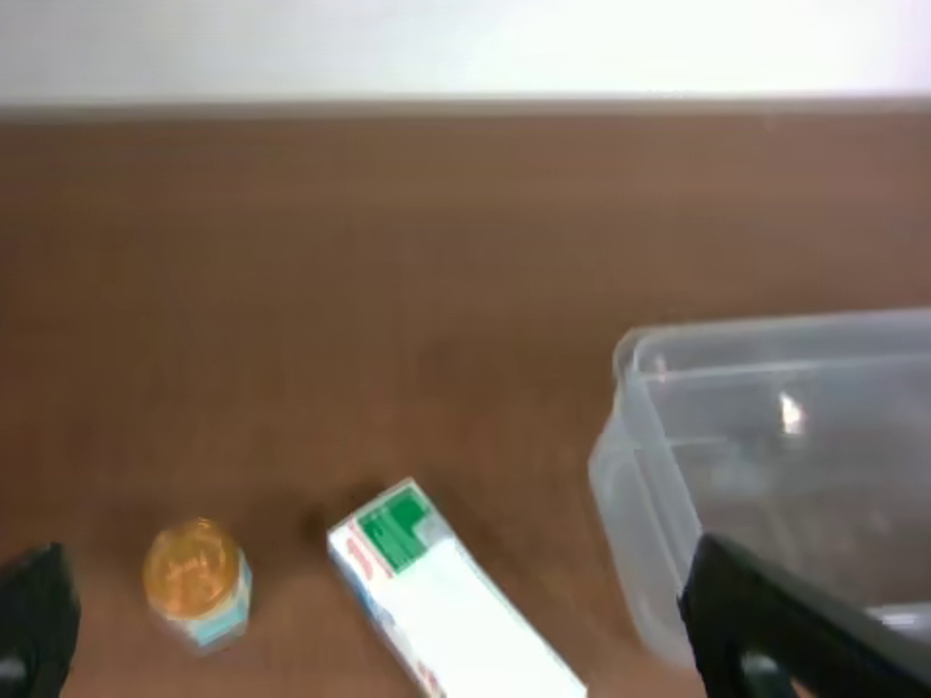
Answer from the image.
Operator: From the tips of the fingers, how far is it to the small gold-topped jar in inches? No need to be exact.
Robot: Estimated at 8 inches.
